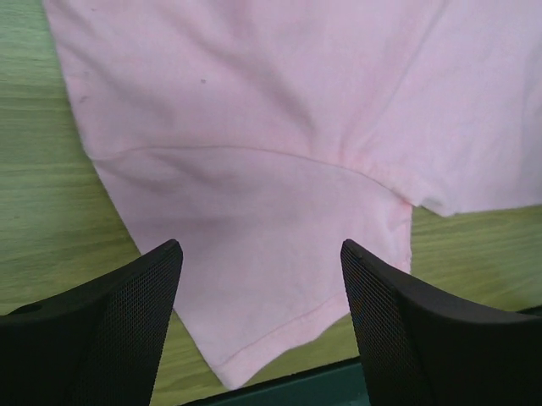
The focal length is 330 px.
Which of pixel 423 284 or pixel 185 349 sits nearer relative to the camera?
pixel 423 284

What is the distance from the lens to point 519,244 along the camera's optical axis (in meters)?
0.329

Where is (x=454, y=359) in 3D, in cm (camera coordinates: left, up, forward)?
(-3.1, -2.6, 5.7)

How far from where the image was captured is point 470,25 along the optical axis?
0.221 meters

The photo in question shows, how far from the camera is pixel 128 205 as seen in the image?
16.9 cm

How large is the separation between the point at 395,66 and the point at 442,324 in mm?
190

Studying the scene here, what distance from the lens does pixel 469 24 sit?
22.1 centimetres

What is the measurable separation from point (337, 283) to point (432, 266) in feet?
0.323

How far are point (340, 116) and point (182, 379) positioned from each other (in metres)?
0.198

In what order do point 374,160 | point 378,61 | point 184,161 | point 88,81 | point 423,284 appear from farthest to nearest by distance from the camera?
1. point 374,160
2. point 378,61
3. point 184,161
4. point 88,81
5. point 423,284

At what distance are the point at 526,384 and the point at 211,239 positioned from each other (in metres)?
0.164

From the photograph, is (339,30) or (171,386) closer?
(339,30)

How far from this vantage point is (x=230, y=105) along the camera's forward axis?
0.573 feet

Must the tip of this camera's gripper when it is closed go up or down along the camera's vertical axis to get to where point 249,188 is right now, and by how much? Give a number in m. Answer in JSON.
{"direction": "up", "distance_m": 0.030}

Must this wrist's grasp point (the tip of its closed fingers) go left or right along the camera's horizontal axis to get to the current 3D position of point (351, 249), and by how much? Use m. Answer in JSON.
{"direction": "right", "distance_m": 0.038}

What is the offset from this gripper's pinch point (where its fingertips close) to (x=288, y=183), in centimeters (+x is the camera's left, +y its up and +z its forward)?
(-1.6, 3.3, 5.3)

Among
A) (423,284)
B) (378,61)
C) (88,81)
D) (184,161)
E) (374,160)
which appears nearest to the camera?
(423,284)

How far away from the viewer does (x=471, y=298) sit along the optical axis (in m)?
0.325

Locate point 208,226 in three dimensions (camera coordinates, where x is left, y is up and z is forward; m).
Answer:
(0.037, -0.011, 0.190)

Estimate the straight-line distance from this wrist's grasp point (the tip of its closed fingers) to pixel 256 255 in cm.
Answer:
6.1

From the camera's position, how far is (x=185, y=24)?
0.509 feet

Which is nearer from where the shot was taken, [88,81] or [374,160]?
[88,81]

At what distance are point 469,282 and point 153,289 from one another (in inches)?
12.11

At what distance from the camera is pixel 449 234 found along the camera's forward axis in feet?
0.920

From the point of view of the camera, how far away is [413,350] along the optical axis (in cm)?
7.3

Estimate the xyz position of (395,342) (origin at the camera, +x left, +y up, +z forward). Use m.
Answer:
(-0.031, -0.035, 0.085)

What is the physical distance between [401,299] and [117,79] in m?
0.149
